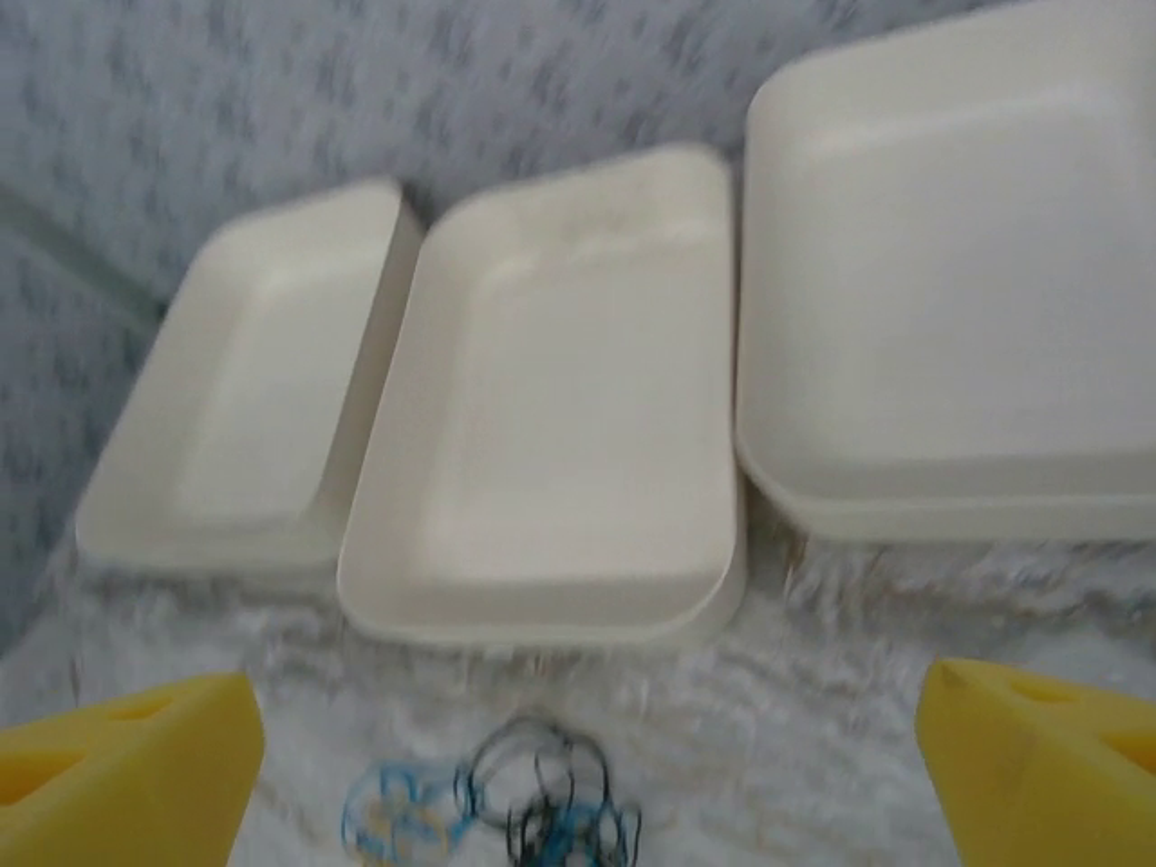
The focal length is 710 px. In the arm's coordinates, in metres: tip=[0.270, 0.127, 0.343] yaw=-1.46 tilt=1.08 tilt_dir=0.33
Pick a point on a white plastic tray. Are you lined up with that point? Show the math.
White plastic tray: pixel (949, 347)
Spot straight below the gripper: (844, 844)
Gap right in the picture: about 0.121 m
Gap up in the picture: about 0.268 m
Picture right, in the arm's axes = (cos(yaw), sin(yaw)) = (cos(-1.46), sin(-1.46)) = (0.111, -0.994)
Picture up, in the arm's axes = (-sin(yaw), cos(yaw)) = (0.994, 0.111)
Move = gap right * picture right + gap up * picture up = 0.121 * (0.111, -0.994) + 0.268 * (0.994, 0.111) = (0.280, -0.091) m
Goal = tip + move = (0.270, 0.127) + (0.280, -0.091) = (0.550, 0.036) m
Distance to move = sqrt(0.280^2 + (-0.091)^2) = 0.294 m
Lined up (within 0.02 m)? 0.294 >= 0.02, so no
